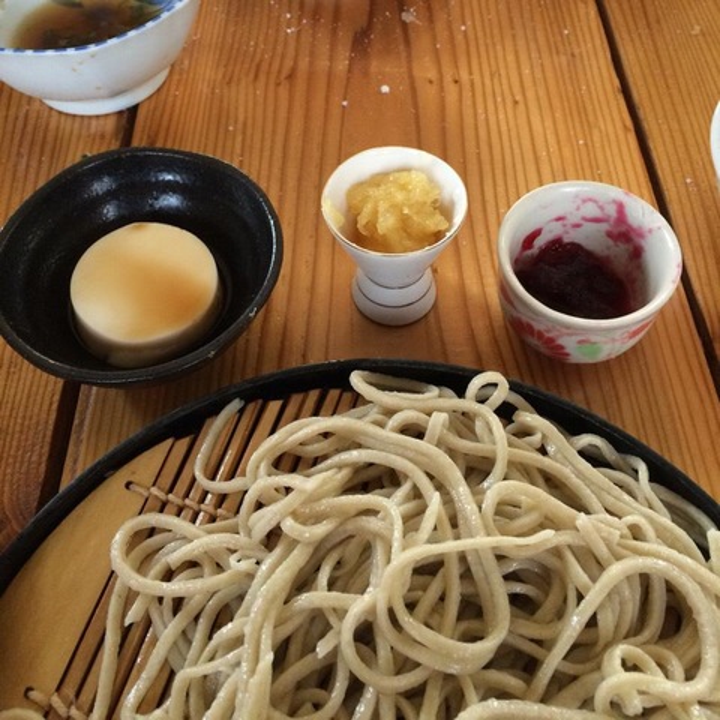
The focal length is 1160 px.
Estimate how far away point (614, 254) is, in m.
0.48
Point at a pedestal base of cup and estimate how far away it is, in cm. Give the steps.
Pixel: (110, 101)
Endpoints: (53, 108), (164, 81)
Span in pixels = sqrt((164 - 53)^2 + (108 - 81)^2) = 114 px
Physical span ≈ 5.6 cm
Depth = focal length * physical span / span in pixels = 1160 * 5.6 / 114 = 57.0 cm
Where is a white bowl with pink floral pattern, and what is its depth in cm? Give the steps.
Pixel: (606, 245)
Endpoints: (512, 327), (656, 210)
Span in pixels = sqrt((656 - 512)^2 + (327 - 210)^2) = 186 px
Physical span ≈ 7.5 cm
Depth = focal length * physical span / span in pixels = 1160 * 7.5 / 186 = 46.8 cm
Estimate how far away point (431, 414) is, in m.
0.43
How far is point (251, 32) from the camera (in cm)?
61.0
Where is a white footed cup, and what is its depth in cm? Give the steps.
Pixel: (390, 270)
Endpoints: (390, 146), (395, 324)
Span in pixels = sqrt((395 - 390)^2 + (324 - 146)^2) = 178 px
Physical span ≈ 7.4 cm
Depth = focal length * physical span / span in pixels = 1160 * 7.4 / 178 = 48.2 cm
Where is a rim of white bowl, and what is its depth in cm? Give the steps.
Pixel: (575, 318)
Endpoints: (498, 240), (674, 291)
Span in pixels = sqrt((674 - 498)^2 + (291 - 240)^2) = 183 px
Physical span ≈ 7.0 cm
Depth = focal length * physical span / span in pixels = 1160 * 7.0 / 183 = 44.4 cm
